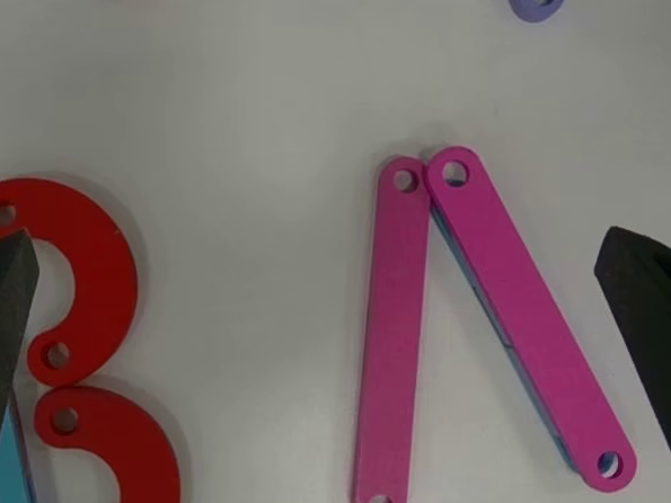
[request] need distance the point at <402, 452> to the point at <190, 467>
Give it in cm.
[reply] Best guess: 7.2 cm.
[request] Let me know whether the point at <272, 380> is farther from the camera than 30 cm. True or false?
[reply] false
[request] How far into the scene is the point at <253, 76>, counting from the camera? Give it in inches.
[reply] About 10.2 in from the camera.
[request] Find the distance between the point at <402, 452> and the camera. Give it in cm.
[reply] About 24.8 cm.
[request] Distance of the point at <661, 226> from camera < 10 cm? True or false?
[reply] false
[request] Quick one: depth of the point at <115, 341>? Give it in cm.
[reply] I'd estimate 23.5 cm.
